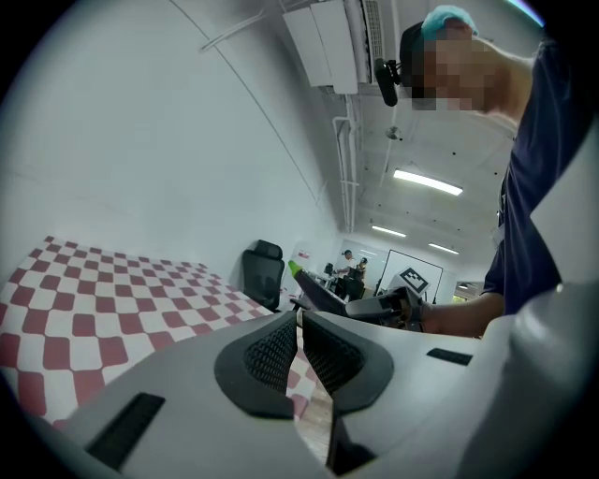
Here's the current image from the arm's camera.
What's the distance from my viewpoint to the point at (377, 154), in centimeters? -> 261.0
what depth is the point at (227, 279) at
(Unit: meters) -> 1.207
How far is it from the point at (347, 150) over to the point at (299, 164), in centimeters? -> 82.6
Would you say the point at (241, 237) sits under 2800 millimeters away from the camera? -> yes
